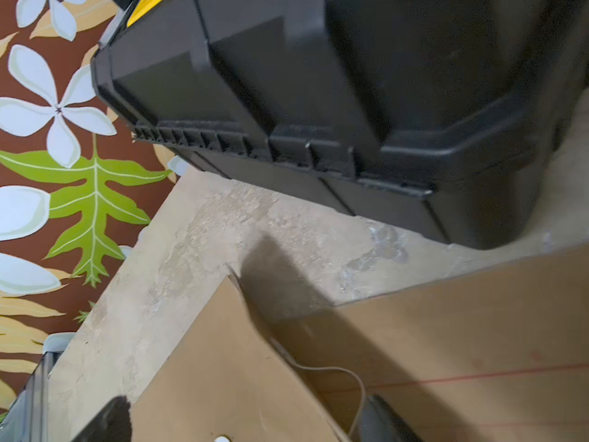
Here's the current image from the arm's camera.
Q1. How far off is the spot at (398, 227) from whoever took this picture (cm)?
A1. 23.1 centimeters

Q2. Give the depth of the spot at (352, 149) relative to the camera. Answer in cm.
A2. 13.8 centimeters

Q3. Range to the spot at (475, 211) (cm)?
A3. 15.9 centimeters

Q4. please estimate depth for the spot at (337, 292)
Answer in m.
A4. 0.239 meters

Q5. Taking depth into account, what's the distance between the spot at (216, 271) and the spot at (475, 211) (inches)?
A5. 9.6 inches

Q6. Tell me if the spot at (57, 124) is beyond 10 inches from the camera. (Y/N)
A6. Y

